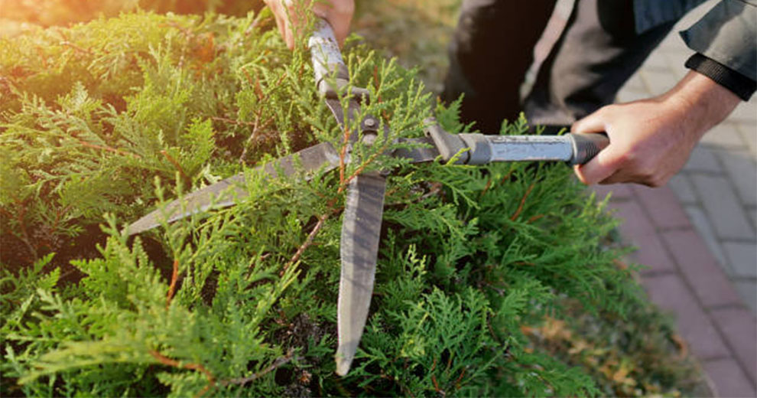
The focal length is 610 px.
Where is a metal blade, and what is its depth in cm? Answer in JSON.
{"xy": [238, 185], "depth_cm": 59.4}
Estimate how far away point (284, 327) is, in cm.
64.9
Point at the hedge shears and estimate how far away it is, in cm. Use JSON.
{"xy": [369, 180], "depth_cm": 63.6}
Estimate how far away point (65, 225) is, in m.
0.668
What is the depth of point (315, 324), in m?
0.653
